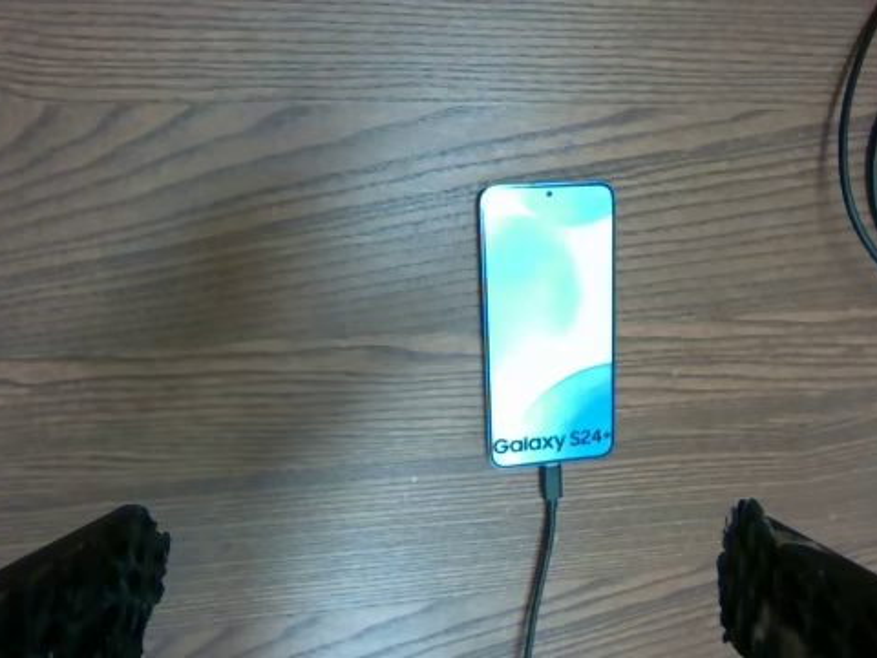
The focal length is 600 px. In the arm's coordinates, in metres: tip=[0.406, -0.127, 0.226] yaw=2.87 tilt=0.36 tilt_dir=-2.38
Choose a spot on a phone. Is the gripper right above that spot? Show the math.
Phone: pixel (547, 220)
Going straight down, the gripper lands at: (366, 328)
Offset right in the picture ≈ 0.097 m
Offset up in the picture ≈ 0.059 m
Picture right, in the arm's axes = (cos(yaw), sin(yaw)) = (cos(2.87), sin(2.87)) = (-0.963, 0.268)
Picture up, in the arm's axes = (-sin(yaw), cos(yaw)) = (-0.268, -0.963)
Move = offset right · picture right + offset up · picture up = 0.097 · (-0.963, 0.268) + 0.059 · (-0.268, -0.963) = (-0.109, -0.031) m
Target = tip + move = (0.406, -0.127) + (-0.109, -0.031) = (0.297, -0.158) m
Length of the move = √((-0.109)² + (-0.031)²) = 0.113 m
Lined up (within 0.02 m)? 0.113 ≥ 0.02, so no
